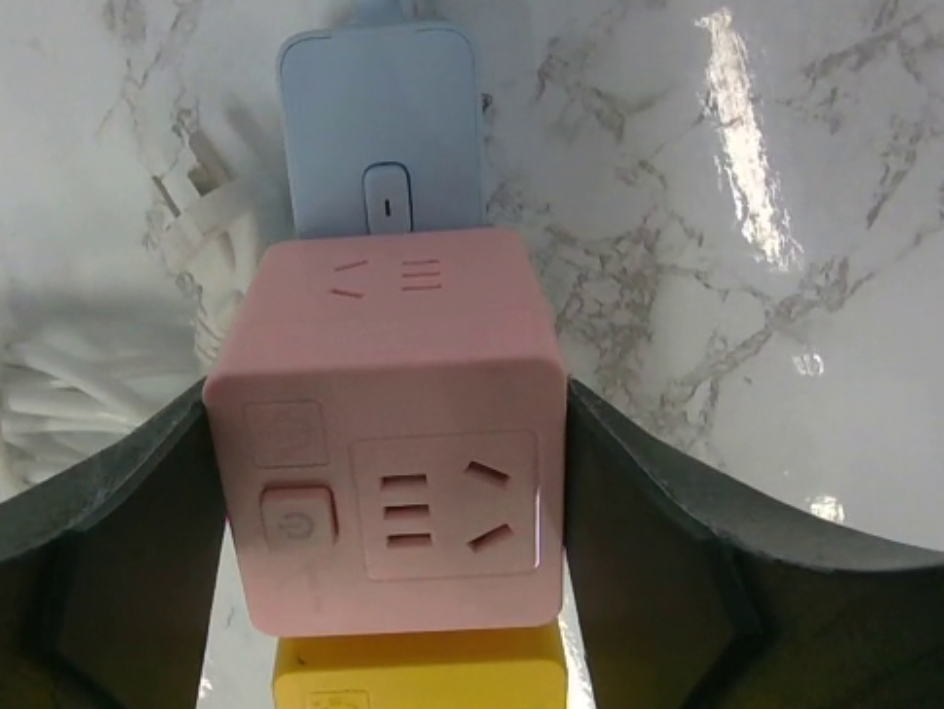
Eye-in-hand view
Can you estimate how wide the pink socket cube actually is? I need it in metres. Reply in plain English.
Approximately 0.057 m.
